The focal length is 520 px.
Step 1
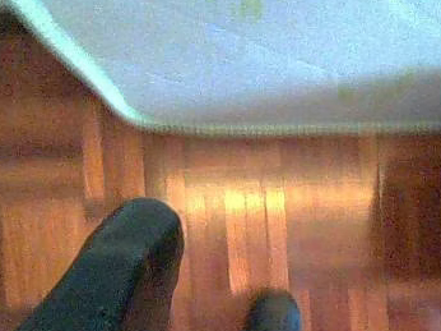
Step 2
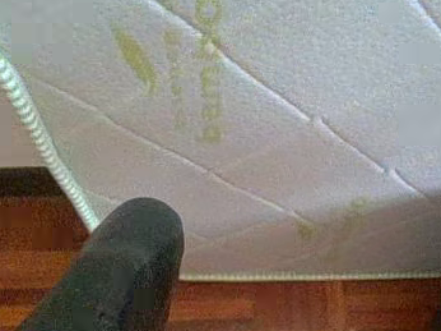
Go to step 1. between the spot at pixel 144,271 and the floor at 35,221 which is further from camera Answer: floor at 35,221
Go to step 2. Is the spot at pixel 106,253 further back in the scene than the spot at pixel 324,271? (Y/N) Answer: N
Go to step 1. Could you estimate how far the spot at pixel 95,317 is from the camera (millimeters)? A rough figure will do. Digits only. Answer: 66
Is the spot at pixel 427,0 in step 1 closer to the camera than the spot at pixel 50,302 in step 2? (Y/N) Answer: N
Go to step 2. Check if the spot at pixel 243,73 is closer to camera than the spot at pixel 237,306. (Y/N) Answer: Y
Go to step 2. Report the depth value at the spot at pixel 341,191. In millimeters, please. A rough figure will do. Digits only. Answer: 494
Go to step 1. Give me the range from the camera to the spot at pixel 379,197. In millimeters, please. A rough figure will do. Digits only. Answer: 648
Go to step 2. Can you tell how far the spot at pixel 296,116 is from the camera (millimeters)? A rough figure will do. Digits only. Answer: 383
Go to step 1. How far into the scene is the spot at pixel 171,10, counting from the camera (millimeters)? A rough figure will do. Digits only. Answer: 289
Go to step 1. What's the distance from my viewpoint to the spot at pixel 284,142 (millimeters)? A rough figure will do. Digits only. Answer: 665
